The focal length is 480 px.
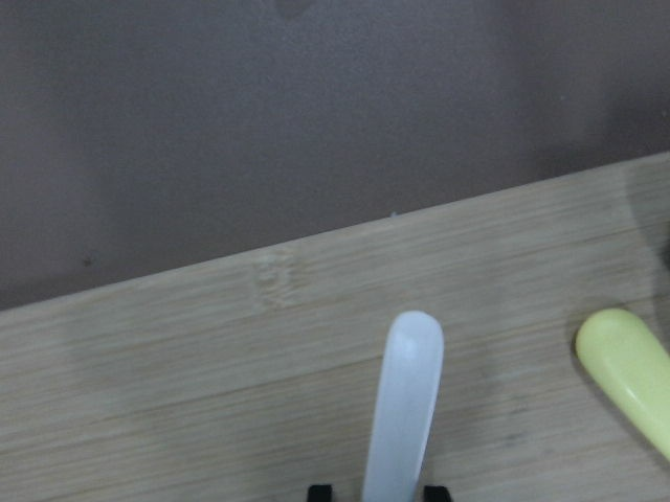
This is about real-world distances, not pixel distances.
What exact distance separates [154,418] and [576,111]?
0.17 meters

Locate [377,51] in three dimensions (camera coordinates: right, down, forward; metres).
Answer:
(0.014, -0.066, 0.161)

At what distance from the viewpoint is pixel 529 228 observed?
0.15 m

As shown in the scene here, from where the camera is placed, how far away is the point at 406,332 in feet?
0.48

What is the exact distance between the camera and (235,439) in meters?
0.16

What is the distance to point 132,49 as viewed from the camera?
0.531 ft

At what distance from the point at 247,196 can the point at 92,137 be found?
2.21 inches

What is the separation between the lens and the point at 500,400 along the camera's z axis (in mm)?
154

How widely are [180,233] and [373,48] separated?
3.55 inches

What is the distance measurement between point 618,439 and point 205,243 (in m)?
0.15

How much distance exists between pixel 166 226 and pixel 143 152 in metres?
0.03

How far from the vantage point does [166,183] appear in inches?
6.51

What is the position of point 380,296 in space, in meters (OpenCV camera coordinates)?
(0.014, 0.015, 0.152)

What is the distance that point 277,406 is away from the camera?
15.5 centimetres

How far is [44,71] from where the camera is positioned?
0.534 feet

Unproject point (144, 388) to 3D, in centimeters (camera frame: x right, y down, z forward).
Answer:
(-6.2, 4.5, 15.6)

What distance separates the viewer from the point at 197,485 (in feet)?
0.52

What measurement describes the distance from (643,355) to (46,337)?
18.5 cm
